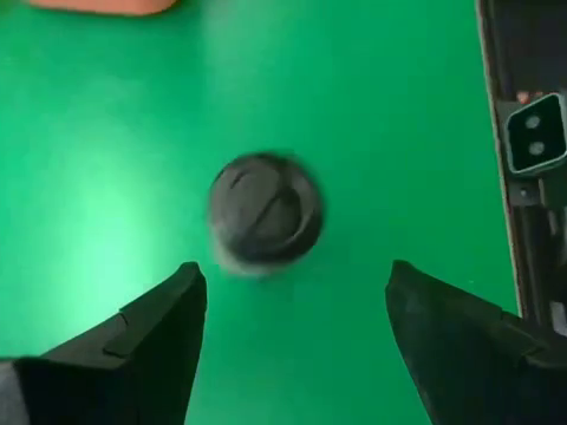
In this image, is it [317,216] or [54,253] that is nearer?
[317,216]

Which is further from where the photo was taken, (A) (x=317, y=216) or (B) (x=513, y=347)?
(A) (x=317, y=216)

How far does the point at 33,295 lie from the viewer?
21.3 cm

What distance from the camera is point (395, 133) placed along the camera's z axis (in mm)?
277

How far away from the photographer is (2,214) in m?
0.219

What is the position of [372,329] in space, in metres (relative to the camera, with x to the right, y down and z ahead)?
(0.057, 0.075, 0.248)

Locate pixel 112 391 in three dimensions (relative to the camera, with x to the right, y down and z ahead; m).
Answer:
(-0.024, 0.025, 0.051)

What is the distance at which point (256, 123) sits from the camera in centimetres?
26.0

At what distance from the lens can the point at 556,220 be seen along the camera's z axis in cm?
26.7

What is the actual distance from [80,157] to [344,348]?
20.6 cm

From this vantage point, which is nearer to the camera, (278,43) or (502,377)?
(502,377)

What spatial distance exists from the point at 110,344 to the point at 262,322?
182 millimetres

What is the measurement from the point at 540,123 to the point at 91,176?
0.959 ft

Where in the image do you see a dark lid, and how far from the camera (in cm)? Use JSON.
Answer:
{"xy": [265, 213], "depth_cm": 13.4}

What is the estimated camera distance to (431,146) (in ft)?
0.916

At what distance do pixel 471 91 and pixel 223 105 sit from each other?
184mm

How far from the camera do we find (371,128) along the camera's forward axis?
275 mm

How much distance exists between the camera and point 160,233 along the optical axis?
23.4 cm
